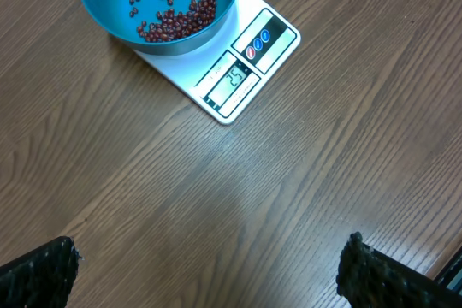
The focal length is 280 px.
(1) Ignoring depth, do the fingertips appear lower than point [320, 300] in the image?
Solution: No.
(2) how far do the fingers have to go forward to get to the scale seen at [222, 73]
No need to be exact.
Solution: Approx. 28 cm.
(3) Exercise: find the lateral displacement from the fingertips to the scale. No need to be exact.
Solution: Right 1 cm.
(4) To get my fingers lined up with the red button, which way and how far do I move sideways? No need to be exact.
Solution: Right 5 cm.
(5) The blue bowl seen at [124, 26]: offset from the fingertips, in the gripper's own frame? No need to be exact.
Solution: Left 10 cm / up 6 cm / forward 28 cm.
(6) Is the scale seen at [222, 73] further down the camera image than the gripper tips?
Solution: No.
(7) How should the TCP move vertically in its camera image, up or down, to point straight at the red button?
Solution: Up.
